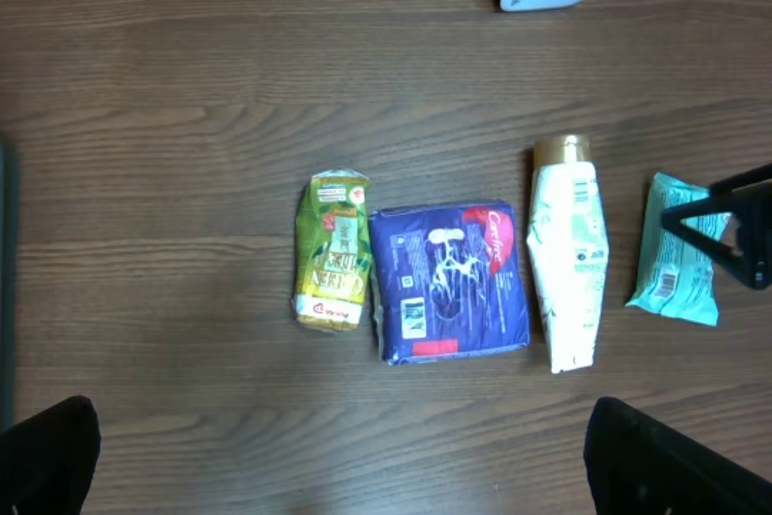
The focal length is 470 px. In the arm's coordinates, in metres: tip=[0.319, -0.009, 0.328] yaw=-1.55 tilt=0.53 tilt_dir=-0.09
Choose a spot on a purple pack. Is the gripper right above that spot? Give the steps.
Purple pack: at (451, 306)
Going straight down, the gripper lands at: (309, 322)
Gap right in the picture ~ 0.113 m
Gap up in the picture ~ 0.016 m
Picture right, in the arm's axes = (cos(yaw), sin(yaw)) = (cos(-1.55), sin(-1.55)) = (0.021, -1.000)
Picture up, in the arm's axes = (-sin(yaw), cos(yaw)) = (1.000, 0.021)
Move = gap right * picture right + gap up * picture up = 0.113 * (0.021, -1.000) + 0.016 * (1.000, 0.021) = (0.018, -0.113) m
Target = tip + move = (0.319, -0.009) + (0.018, -0.113) = (0.337, -0.122) m
Distance to move = sqrt(0.018**2 + (-0.113)**2) = 0.114 m
Lined up (within 0.02 m)? 0.114 >= 0.02, so no
